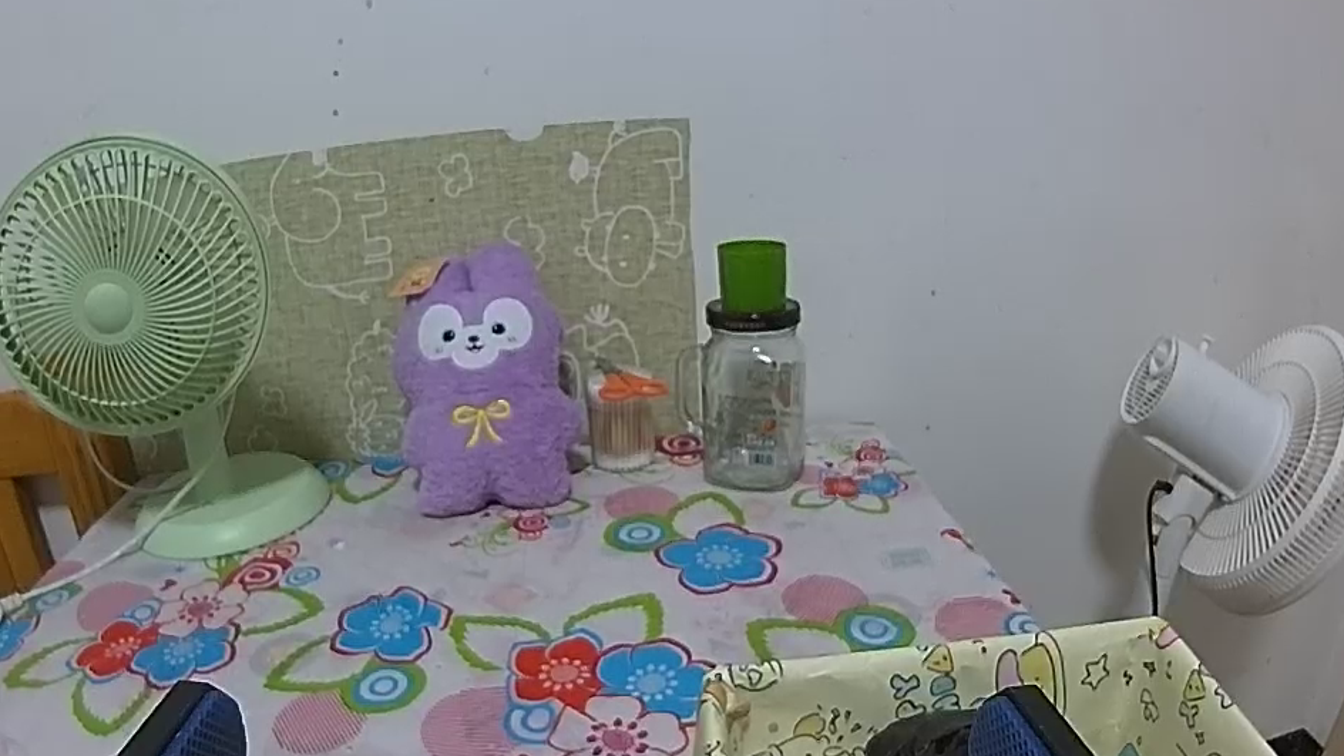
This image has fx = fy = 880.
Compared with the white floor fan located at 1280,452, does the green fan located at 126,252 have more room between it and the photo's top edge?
No
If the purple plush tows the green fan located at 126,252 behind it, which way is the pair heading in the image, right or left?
Right
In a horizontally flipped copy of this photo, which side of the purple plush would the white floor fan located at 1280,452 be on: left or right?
Left
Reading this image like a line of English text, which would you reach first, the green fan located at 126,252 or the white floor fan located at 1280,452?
The green fan
